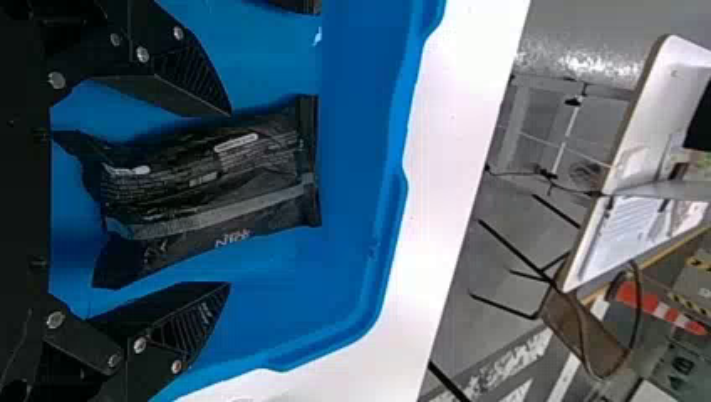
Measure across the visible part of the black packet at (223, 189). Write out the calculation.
Real size ≈ 12.1 cm
Opposite edges: (102, 208), (316, 176)
Apparent size = √((316 − 102)² + (208 − 176)²) = 216 px
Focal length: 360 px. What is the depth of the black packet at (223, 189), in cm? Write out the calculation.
Distance from the camera = focal length × real size ÷ apparent size = 360 × 12.1 ÷ 216 = 20.2 cm
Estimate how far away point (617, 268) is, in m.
3.986
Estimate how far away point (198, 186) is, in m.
0.190
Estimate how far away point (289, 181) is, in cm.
22.7
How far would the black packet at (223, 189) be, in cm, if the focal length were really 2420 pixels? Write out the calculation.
Distance from the camera = focal length × real size ÷ apparent size = 2420 × 12.1 ÷ 216 = 135.6 cm
